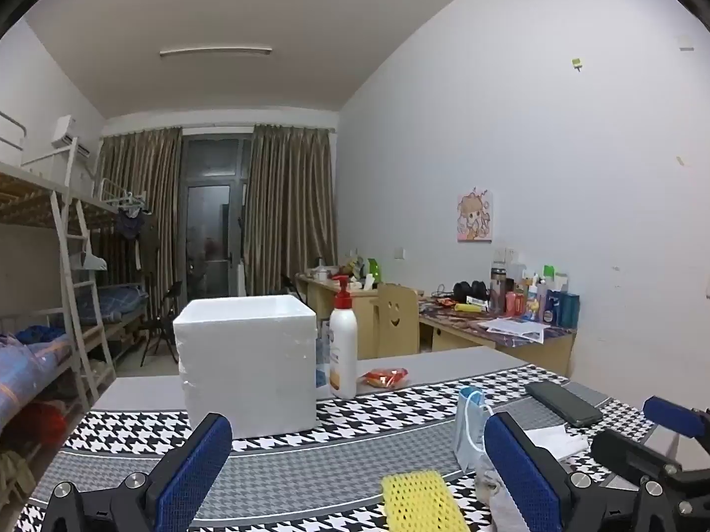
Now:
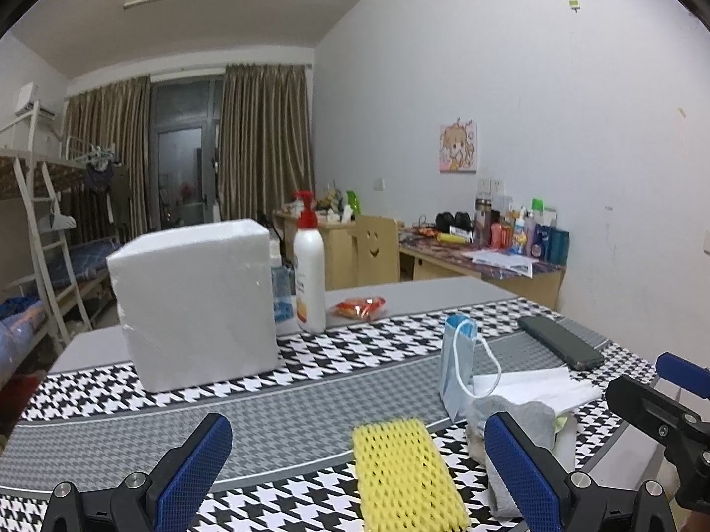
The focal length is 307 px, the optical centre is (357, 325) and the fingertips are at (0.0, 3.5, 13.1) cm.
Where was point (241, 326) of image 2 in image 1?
[287, 390]
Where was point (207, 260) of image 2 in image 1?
[263, 333]
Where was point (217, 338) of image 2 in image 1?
[266, 399]
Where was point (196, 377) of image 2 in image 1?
[243, 430]
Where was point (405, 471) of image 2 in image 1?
[424, 509]
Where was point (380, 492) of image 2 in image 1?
[405, 524]
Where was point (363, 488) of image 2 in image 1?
[391, 521]
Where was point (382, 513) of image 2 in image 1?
out of view
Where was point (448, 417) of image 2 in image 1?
[460, 469]
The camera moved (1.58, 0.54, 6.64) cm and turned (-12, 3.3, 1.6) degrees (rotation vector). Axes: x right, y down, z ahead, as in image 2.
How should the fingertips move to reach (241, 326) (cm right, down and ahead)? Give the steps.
Same point in image 1: (287, 390)
Lens distortion: too large to triangulate
Estimated depth ≈ 30.8 cm
Right of the camera ≈ -12.2 cm
Down from the camera ≈ 0.0 cm
Offset = (right, down, depth) - fingertips = (-12.2, 0.0, 30.8) - (0.0, 3.5, 13.1) = (-12.2, -3.5, 17.7) cm
Between the fingers? no
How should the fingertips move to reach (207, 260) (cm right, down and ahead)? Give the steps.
Same point in image 1: (263, 333)
Lens distortion: too large to triangulate
Estimated depth ≈ 26.5 cm
Right of the camera ≈ -14.3 cm
Down from the camera ≈ -6.3 cm
Offset = (right, down, depth) - fingertips = (-14.3, -6.3, 26.5) - (0.0, 3.5, 13.1) = (-14.3, -9.8, 13.4) cm
Between the fingers? no
